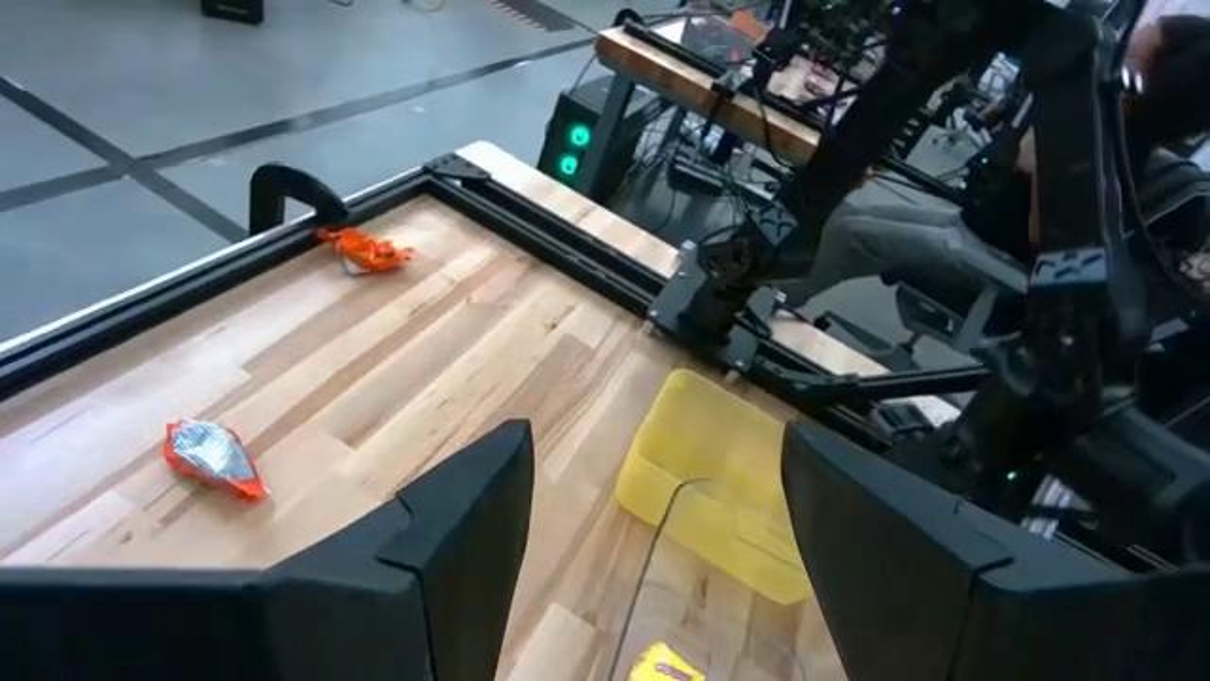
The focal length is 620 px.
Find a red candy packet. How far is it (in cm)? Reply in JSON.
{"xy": [203, 447], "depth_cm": 38.8}
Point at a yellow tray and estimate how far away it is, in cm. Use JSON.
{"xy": [708, 441], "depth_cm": 55.8}
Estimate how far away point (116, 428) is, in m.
0.40
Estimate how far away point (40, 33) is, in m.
2.24
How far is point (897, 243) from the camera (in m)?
1.98
